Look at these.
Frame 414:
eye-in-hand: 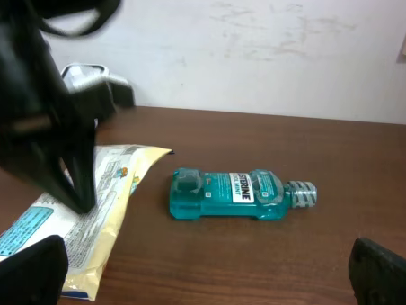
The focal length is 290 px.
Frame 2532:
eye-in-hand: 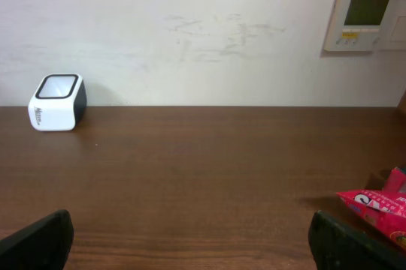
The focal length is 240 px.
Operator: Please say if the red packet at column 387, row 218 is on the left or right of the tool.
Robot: right
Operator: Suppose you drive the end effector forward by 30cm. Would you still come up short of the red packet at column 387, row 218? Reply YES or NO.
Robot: NO
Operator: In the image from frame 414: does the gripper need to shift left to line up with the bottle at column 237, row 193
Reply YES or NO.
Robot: NO
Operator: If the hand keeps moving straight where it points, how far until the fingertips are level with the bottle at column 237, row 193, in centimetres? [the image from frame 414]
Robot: 20.9cm
